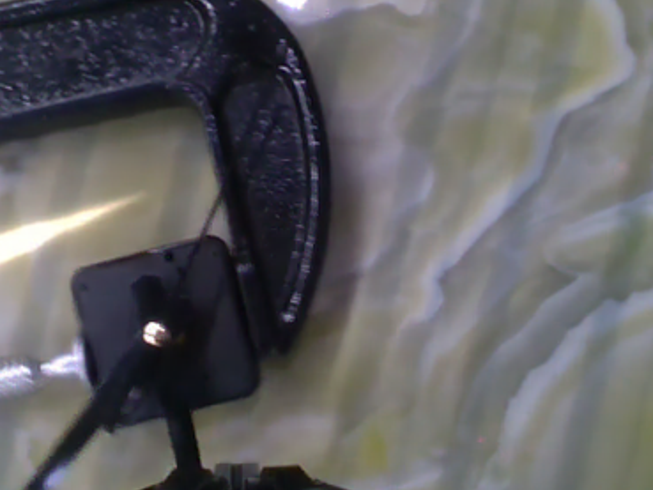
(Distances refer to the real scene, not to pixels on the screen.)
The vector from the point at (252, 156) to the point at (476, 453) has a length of 130 mm.
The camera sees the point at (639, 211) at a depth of 295 mm.
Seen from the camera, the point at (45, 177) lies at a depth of 276 mm.
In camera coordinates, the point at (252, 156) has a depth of 267 mm.
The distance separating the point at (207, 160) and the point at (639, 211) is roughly 154 mm.
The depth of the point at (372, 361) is 284 mm.
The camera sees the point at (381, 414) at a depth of 283 mm.
